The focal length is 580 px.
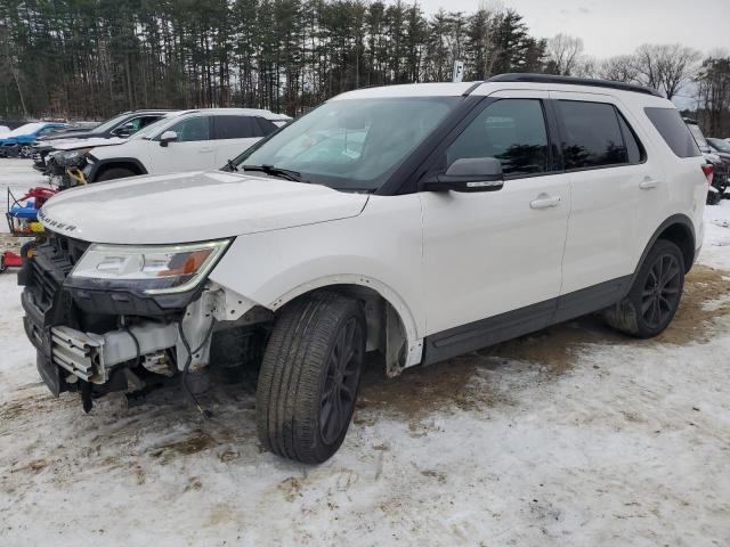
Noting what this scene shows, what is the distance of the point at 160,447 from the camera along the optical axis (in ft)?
9.58

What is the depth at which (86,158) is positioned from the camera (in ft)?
31.5

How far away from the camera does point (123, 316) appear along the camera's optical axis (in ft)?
8.16

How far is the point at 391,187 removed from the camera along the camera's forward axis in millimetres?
2855

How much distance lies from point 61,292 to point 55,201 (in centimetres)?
82

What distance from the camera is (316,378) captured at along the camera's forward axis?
2566 mm

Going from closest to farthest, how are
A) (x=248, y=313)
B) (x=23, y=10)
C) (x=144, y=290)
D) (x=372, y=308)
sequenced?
(x=144, y=290)
(x=248, y=313)
(x=372, y=308)
(x=23, y=10)

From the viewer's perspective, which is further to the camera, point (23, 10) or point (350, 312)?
point (23, 10)

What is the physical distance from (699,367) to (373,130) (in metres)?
2.90

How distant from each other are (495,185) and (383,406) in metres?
1.44

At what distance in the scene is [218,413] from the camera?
10.8ft

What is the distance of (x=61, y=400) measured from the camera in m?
3.39

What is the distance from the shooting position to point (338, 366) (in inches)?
109

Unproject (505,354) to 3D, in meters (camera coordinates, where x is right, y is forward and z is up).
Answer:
(1.03, 4.27, -0.60)

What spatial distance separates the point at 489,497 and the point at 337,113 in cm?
246

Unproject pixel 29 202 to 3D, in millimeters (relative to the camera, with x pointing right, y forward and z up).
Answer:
(-4120, 7156, 874)

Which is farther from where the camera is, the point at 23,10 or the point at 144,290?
the point at 23,10

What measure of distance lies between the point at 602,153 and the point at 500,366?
5.28 ft

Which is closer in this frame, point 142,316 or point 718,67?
point 142,316

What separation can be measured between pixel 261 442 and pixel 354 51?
54209 millimetres

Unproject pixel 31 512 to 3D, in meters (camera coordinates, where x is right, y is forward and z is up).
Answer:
(-1.39, 2.44, -1.00)

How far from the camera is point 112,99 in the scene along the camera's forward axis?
174ft

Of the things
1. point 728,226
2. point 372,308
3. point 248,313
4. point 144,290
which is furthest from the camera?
point 728,226
